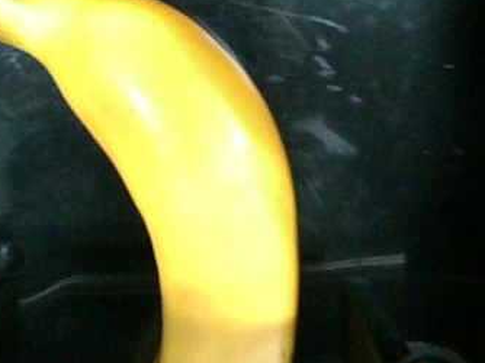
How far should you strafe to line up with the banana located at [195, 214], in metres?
In the left-right direction, the banana located at [195, 214] is displaced from the claw by 0.006 meters to the right.
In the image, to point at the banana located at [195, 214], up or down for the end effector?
Aiming the end effector at the banana located at [195, 214] requires, in the camera image, a move up.
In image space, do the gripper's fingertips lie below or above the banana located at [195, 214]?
The gripper's fingertips appear below the banana located at [195, 214] in the photo.
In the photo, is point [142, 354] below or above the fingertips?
In the photo, point [142, 354] is below the fingertips.
